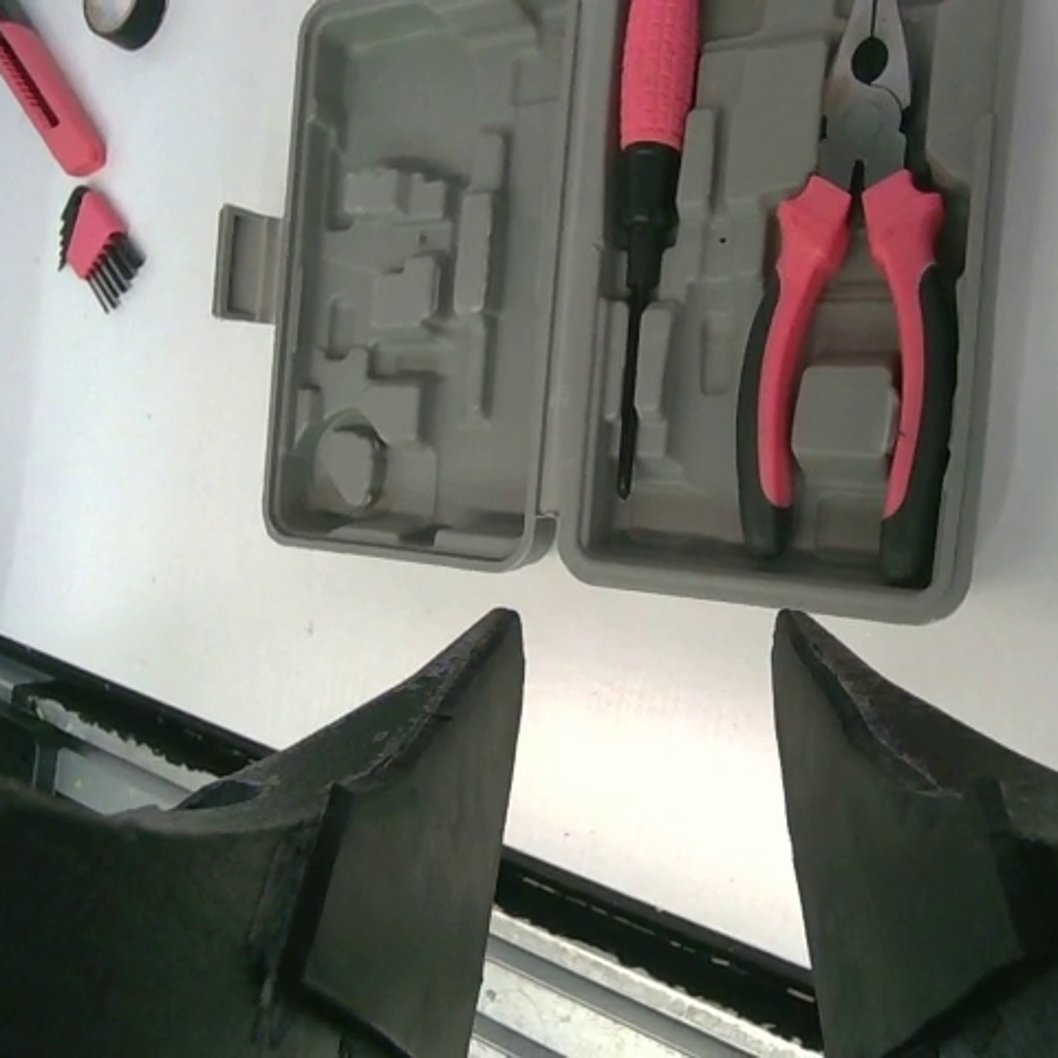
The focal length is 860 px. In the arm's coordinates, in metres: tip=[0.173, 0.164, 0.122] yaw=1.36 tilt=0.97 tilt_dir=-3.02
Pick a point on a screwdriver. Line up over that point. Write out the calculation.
Screwdriver: at (655, 89)
Spot straight below the gripper: (797, 591)
Offset right in the image ≈ -0.042 m
Offset up in the image ≈ 0.148 m
Image right, in the arm's axes = (cos(yaw), sin(yaw)) = (cos(1.36), sin(1.36)) = (0.209, 0.978)
Image up, in the arm's axes = (-sin(yaw), cos(yaw)) = (-0.978, 0.209)
Move = offset right · image right + offset up · image up = -0.042 · (0.209, 0.978) + 0.148 · (-0.978, 0.209) = (-0.154, -0.010) m
New position = tip + move = (0.173, 0.164) + (-0.154, -0.010) = (0.019, 0.154) m
Length of the move = √((-0.154)² + (-0.010)²) = 0.154 m
Lined up before moving (within 0.02 m)? 0.154 ≥ 0.02, so no
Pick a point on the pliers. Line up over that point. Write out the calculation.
Pliers: at (860, 170)
Spot straight below the gripper: (797, 591)
Offset right in the image ≈ 0.017 m
Offset up in the image ≈ 0.114 m
Image right, in the arm's axes = (cos(yaw), sin(yaw)) = (cos(1.36), sin(1.36)) = (0.209, 0.978)
Image up, in the arm's axes = (-sin(yaw), cos(yaw)) = (-0.978, 0.209)
Move = offset right · image right + offset up · image up = 0.017 · (0.209, 0.978) + 0.114 · (-0.978, 0.209) = (-0.108, 0.040) m
New position = tip + move = (0.173, 0.164) + (-0.108, 0.040) = (0.065, 0.204) m
Length of the move = √((-0.108)² + 0.040²) = 0.115 m
Lined up before moving (within 0.02 m)? 0.115 ≥ 0.02, so no
